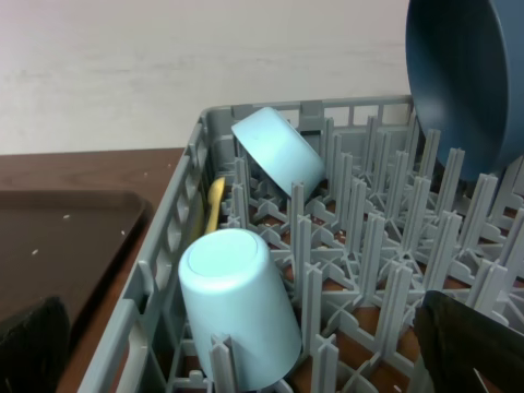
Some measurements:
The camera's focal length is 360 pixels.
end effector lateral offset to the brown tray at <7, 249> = 267 millimetres left
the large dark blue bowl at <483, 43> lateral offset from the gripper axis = 232 millimetres right
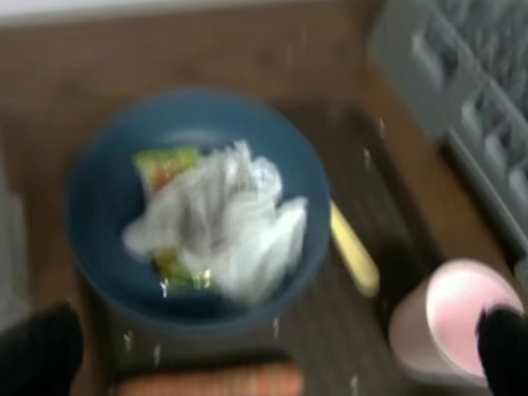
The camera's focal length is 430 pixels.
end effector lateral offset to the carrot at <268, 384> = 7 millimetres left
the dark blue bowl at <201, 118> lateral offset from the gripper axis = 69 millimetres left
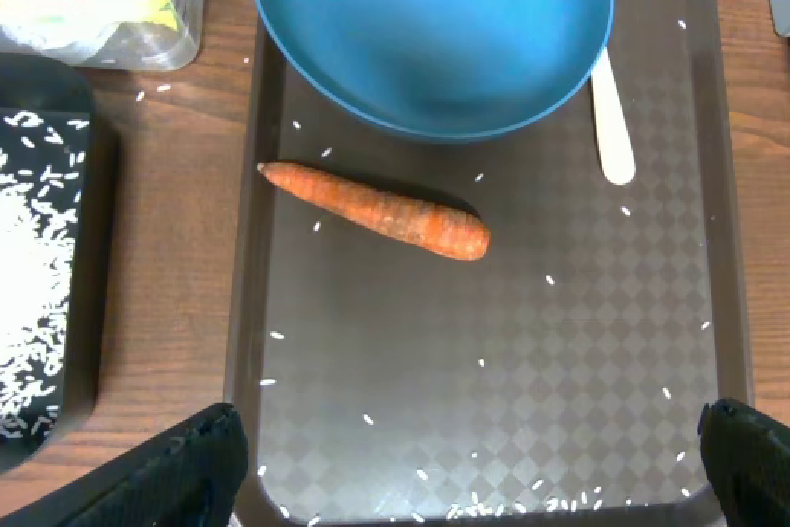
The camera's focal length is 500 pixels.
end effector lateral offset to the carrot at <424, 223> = 24 millimetres left
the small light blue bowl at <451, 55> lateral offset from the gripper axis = 11 millimetres left
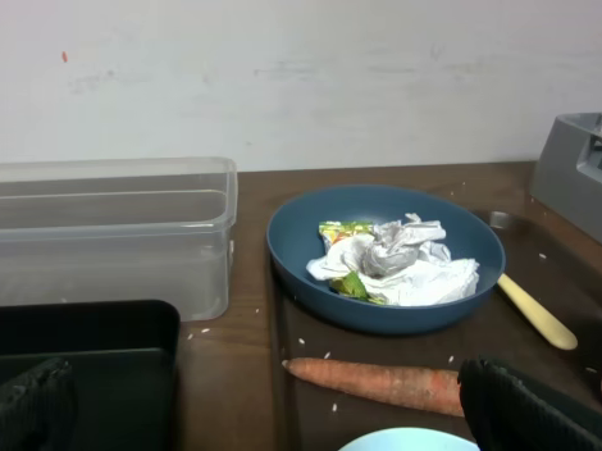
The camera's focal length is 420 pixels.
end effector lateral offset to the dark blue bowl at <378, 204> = 121 millimetres right
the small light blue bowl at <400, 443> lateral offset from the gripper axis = 67 millimetres right
